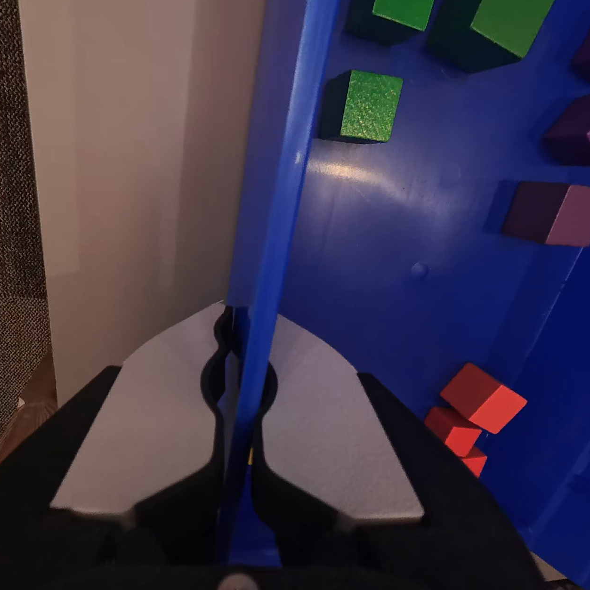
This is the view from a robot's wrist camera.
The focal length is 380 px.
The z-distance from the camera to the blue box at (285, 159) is 2.8 in.
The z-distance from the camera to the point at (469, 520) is 2.5 in.
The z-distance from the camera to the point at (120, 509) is 2.2 in.
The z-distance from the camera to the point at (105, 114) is 5.5 in.
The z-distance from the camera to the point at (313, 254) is 7.0 in.
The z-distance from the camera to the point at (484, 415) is 8.5 in.
